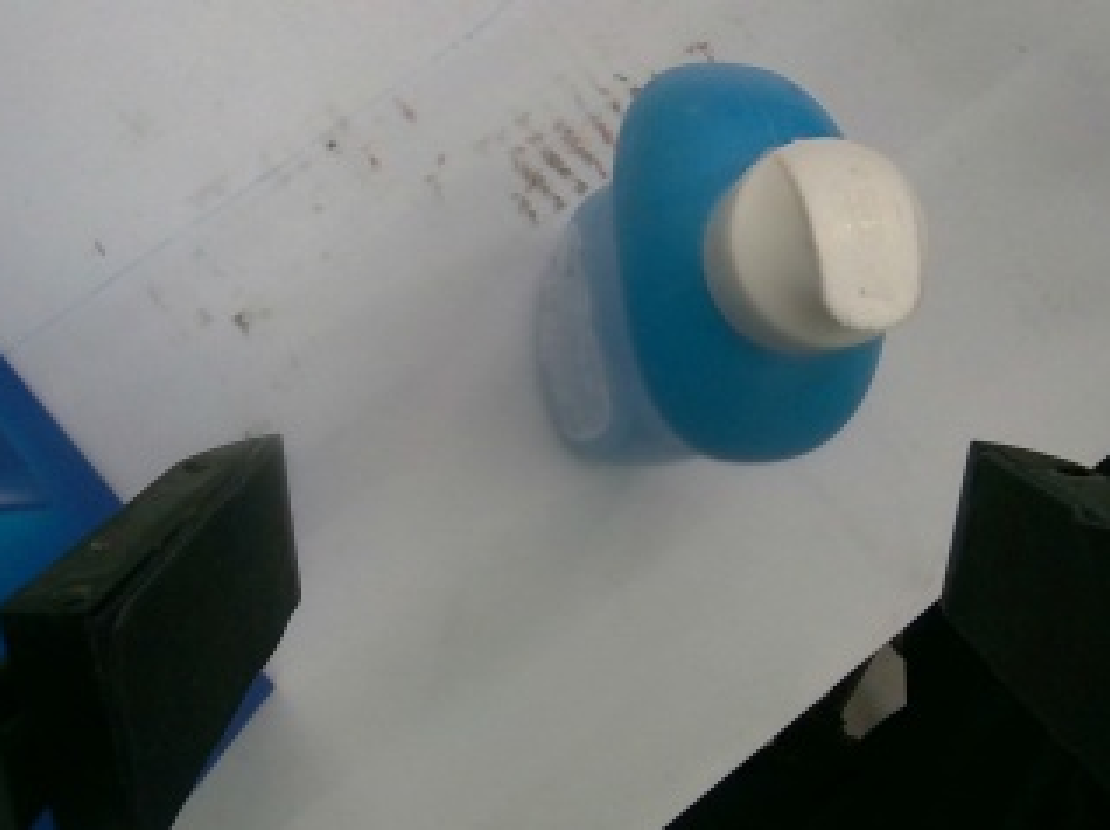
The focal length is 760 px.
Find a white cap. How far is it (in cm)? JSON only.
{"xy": [814, 253], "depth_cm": 10.8}
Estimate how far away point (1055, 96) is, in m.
0.33
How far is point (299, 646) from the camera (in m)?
0.29
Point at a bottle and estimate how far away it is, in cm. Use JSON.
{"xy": [730, 288], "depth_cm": 12.0}
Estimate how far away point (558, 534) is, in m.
0.30
